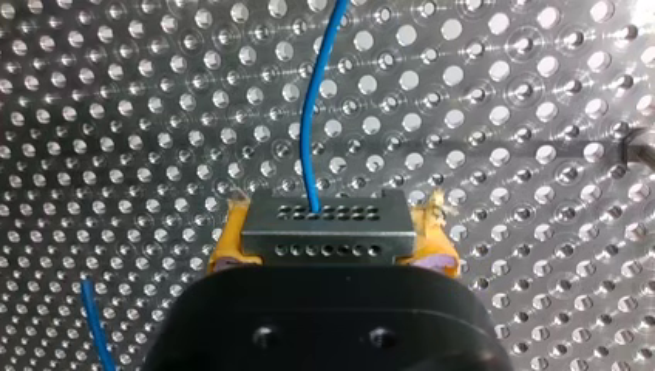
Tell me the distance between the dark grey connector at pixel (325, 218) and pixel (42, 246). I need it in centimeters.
28.3 centimetres.
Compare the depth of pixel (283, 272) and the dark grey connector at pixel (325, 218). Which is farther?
The dark grey connector at pixel (325, 218).
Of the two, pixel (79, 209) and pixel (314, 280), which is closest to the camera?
Pixel (314, 280).
